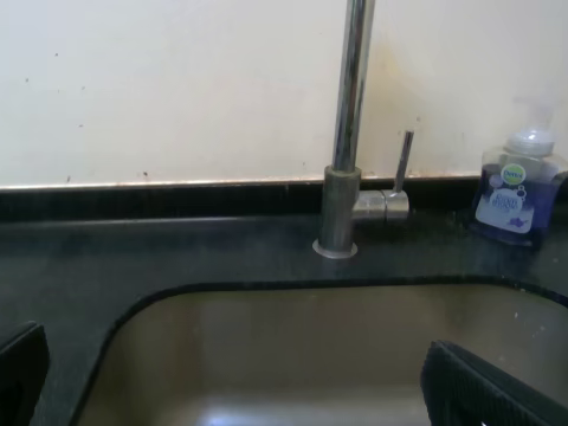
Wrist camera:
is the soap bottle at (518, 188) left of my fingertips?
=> Nope.
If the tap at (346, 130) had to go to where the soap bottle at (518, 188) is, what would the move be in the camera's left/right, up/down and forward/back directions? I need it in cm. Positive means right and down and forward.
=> [17.2, 4.8, 2.7]
